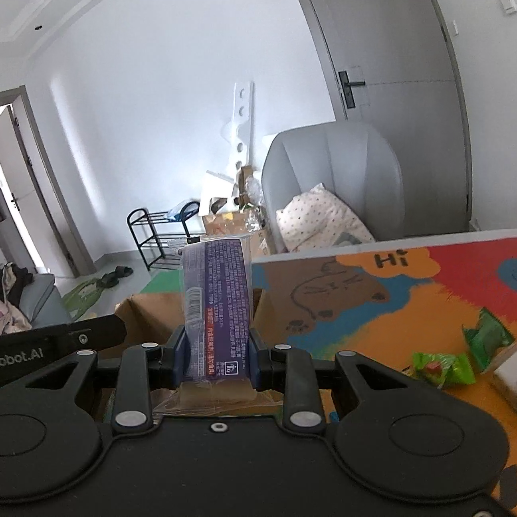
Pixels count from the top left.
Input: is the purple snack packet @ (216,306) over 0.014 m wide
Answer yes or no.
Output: yes
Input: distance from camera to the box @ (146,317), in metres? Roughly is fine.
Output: roughly 0.31 m
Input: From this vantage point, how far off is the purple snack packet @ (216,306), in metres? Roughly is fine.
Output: roughly 0.14 m
